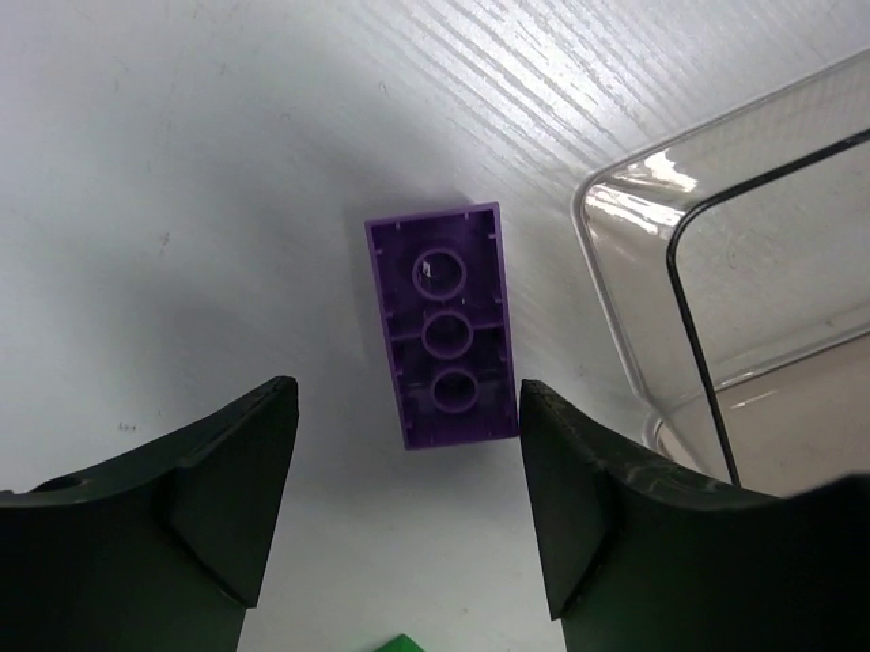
The span of the upside-down purple lego @ (442, 326) from edge to edge is 3.2 centimeters.
Along its longest axis, the upside-down purple lego @ (442, 326) measures 6.2 centimeters.
The distance from the camera to the upside-down purple lego @ (442, 326) is 14.0 centimeters.
